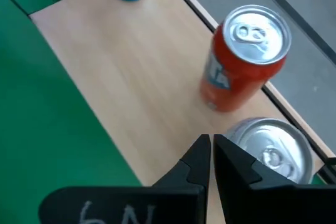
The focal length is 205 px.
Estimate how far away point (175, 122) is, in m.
0.258
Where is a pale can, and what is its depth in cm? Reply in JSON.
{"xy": [271, 149], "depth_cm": 13.5}
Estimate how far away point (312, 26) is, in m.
1.405
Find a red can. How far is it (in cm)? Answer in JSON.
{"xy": [243, 58], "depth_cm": 15.2}
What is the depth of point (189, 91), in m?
0.271
